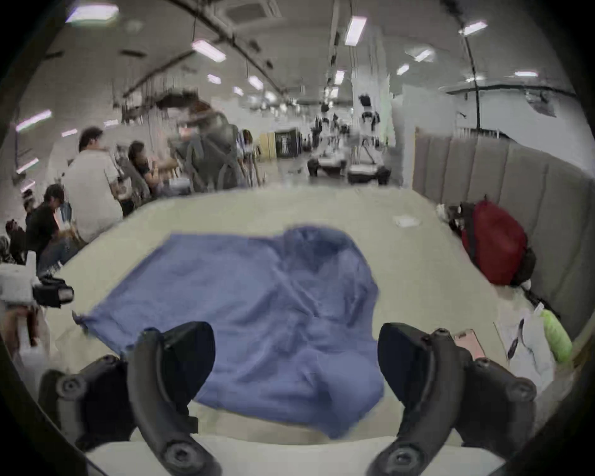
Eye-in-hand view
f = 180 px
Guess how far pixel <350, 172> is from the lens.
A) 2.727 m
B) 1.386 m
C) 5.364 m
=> A
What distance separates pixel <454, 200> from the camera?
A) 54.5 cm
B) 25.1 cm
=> A
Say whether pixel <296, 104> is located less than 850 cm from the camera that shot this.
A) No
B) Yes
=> B
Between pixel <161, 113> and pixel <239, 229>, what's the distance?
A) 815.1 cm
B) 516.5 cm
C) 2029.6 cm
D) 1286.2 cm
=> A
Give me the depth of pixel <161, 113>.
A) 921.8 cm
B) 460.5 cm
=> B
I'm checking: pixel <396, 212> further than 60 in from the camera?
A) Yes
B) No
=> B
